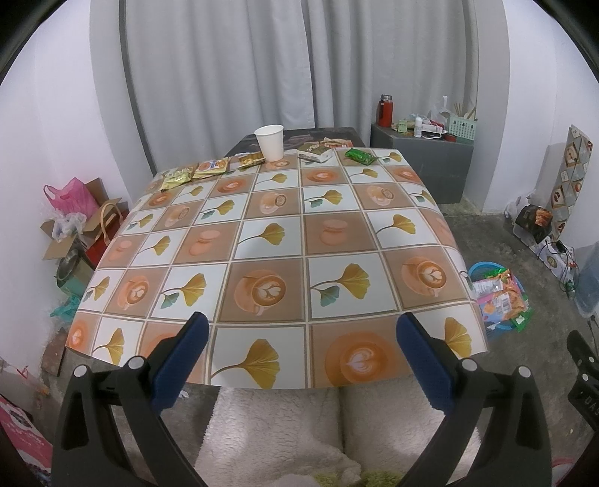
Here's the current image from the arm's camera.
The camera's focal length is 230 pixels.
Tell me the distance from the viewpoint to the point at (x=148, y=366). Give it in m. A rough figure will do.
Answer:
It's about 0.06 m away.
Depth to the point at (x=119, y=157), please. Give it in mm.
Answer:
Depth: 876 mm.
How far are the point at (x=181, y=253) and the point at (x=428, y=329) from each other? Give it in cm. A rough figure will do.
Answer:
Approximately 36 cm.
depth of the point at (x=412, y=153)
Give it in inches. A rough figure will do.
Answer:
The depth is 38 in.
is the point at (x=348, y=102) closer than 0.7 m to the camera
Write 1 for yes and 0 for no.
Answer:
0
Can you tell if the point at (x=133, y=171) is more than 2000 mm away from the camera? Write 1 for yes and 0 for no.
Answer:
0
